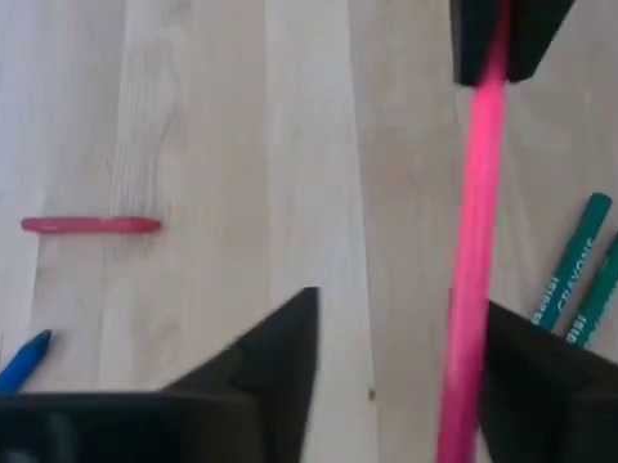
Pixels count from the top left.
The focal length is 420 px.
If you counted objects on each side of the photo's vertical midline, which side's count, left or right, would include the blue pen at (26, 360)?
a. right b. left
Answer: b
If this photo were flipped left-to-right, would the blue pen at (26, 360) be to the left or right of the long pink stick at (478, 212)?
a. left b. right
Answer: b
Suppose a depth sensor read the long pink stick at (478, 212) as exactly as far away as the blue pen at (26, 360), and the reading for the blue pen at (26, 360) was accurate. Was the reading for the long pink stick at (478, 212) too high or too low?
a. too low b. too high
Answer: b
